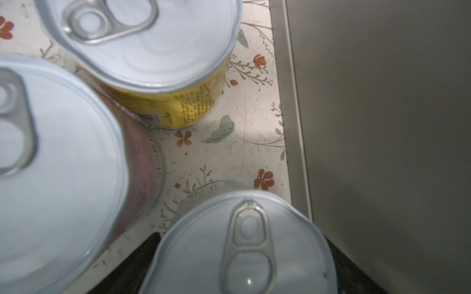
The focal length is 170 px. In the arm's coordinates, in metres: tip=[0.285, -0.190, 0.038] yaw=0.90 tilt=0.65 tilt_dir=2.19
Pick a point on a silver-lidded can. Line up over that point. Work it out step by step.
Silver-lidded can: pixel (242, 254)
Spot straight below the gripper: (234, 242)
Error right in the image ≈ -0.005 m (measured in the arm's xy plane; from this camera angle, the point appears right of the landing spot)
Error up in the image ≈ 0.008 m (measured in the arm's xy plane; from this camera angle, the point appears below the landing spot)
Image right, in the arm's axes = (cos(yaw), sin(yaw)) = (cos(0.90), sin(0.90)) = (0.622, 0.783)
Image up, in the arm's axes = (-sin(yaw), cos(yaw)) = (-0.783, 0.622)
Move = error right × image right + error up × image up = -0.005 × (0.622, 0.783) + 0.008 × (-0.783, 0.622) = (-0.009, 0.001) m
Target = tip + move = (0.285, -0.190) + (-0.009, 0.001) = (0.276, -0.189) m
Length of the move = √((-0.009)² + 0.001²) = 0.009 m
Lined up before moving (within 0.02 m)? 0.009 < 0.02, so yes
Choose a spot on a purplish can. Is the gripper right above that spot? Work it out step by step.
Purplish can: pixel (51, 165)
Spot straight below the gripper: (234, 242)
Error right in the image ≈ -0.067 m
Error up in the image ≈ 0.038 m
Image right, in the arm's axes = (cos(yaw), sin(yaw)) = (cos(0.90), sin(0.90)) = (0.622, 0.783)
Image up, in the arm's axes = (-sin(yaw), cos(yaw)) = (-0.783, 0.622)
Move = error right × image right + error up × image up = -0.067 × (0.622, 0.783) + 0.038 × (-0.783, 0.622) = (-0.071, -0.029) m
Target = tip + move = (0.285, -0.190) + (-0.071, -0.029) = (0.214, -0.219) m
Length of the move = √((-0.071)² + (-0.029)²) = 0.077 m
Lined up (within 0.02 m)? 0.077 ≥ 0.02, so no
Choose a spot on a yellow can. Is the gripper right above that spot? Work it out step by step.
Yellow can: pixel (153, 51)
Spot straight below the gripper: (234, 242)
Error right in the image ≈ -0.041 m
Error up in the image ≈ 0.080 m
Image right, in the arm's axes = (cos(yaw), sin(yaw)) = (cos(0.90), sin(0.90)) = (0.622, 0.783)
Image up, in the arm's axes = (-sin(yaw), cos(yaw)) = (-0.783, 0.622)
Move = error right × image right + error up × image up = -0.041 × (0.622, 0.783) + 0.080 × (-0.783, 0.622) = (-0.088, 0.018) m
Target = tip + move = (0.285, -0.190) + (-0.088, 0.018) = (0.197, -0.172) m
Length of the move = √((-0.088)² + 0.018²) = 0.090 m
Lined up (within 0.02 m)? 0.090 ≥ 0.02, so no
